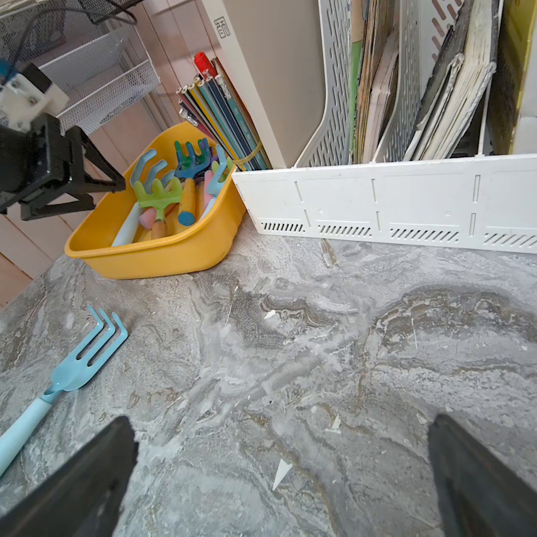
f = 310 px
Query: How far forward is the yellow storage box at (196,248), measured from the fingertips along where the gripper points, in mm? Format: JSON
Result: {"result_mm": 273}
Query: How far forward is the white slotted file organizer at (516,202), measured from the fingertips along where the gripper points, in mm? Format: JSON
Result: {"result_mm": 175}
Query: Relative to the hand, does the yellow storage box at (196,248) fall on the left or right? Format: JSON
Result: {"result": "left"}
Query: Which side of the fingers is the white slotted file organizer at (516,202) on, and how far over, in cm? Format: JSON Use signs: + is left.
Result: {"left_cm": -18.3}
